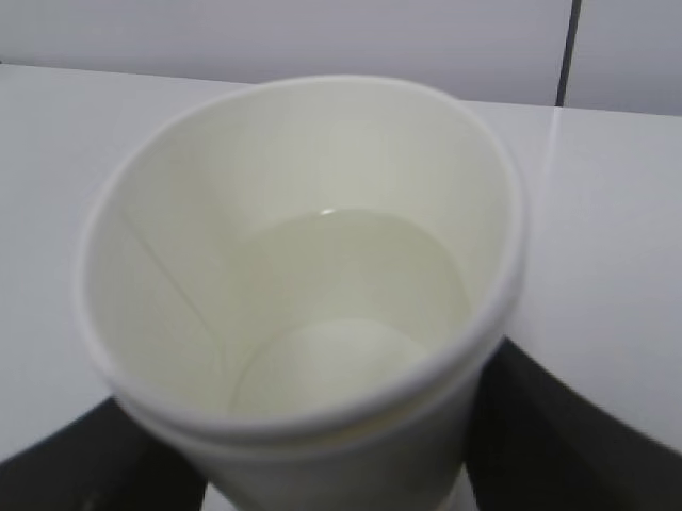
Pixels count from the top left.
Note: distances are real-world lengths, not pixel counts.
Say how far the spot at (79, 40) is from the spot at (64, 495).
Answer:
Straight-line distance, the spot at (79, 40) to the spot at (64, 495): 15 in.
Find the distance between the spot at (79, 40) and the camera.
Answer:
The spot at (79, 40) appears at a camera distance of 14 in.
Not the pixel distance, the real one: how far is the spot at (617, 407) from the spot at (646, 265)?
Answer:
The estimated distance from the spot at (646, 265) to the spot at (617, 407) is 2 in.
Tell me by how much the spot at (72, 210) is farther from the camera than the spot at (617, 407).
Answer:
The spot at (72, 210) is farther from the camera than the spot at (617, 407) by 4 in.
